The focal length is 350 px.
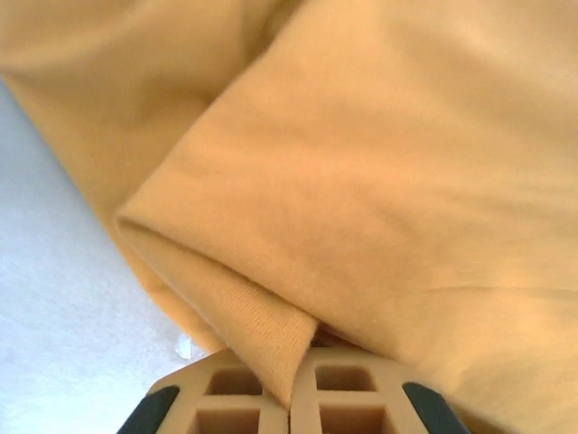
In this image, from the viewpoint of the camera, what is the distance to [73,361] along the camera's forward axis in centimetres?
14.1

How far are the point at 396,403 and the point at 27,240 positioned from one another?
14.3 centimetres

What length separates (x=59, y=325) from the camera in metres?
0.139

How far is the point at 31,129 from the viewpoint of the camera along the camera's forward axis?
0.136m

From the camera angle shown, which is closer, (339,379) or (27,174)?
(339,379)

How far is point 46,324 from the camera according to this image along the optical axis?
137 millimetres

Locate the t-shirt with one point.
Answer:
(271, 334)

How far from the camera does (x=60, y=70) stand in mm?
119

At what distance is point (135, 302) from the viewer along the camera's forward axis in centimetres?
15.1

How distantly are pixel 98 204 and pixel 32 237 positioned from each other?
0.033m

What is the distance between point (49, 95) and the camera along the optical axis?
12.1 cm

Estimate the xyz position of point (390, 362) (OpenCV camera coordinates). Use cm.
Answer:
(2.1, 3.0, 7.1)

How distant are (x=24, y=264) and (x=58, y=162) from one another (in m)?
0.042

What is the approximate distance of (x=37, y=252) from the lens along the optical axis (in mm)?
136

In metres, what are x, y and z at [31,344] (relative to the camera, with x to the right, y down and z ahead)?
(-0.099, 0.050, 0.135)

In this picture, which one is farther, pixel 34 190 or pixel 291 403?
pixel 34 190

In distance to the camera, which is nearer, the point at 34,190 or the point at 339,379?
the point at 339,379
